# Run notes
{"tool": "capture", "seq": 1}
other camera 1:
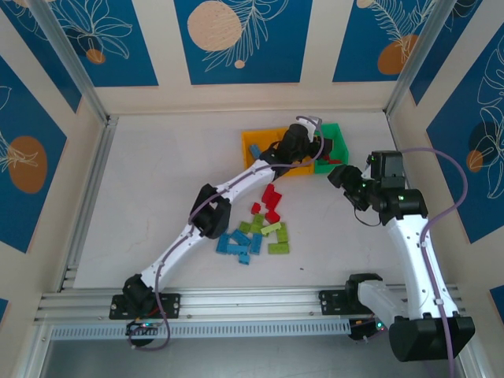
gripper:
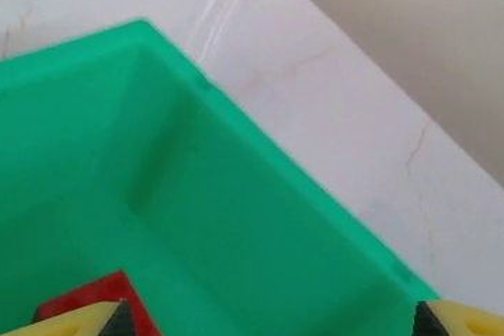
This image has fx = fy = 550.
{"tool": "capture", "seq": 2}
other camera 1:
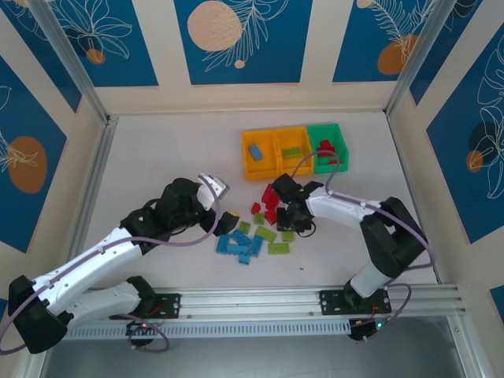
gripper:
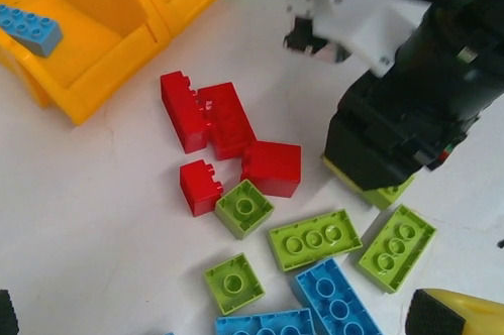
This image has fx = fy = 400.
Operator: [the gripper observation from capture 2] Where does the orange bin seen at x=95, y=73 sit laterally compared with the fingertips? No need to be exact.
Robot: 9 cm left, roughly.
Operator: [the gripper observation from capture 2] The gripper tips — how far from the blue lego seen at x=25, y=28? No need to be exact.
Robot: Close to 36 cm.
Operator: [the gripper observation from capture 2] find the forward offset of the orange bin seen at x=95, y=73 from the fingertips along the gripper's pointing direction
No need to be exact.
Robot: About 25 cm along the axis.
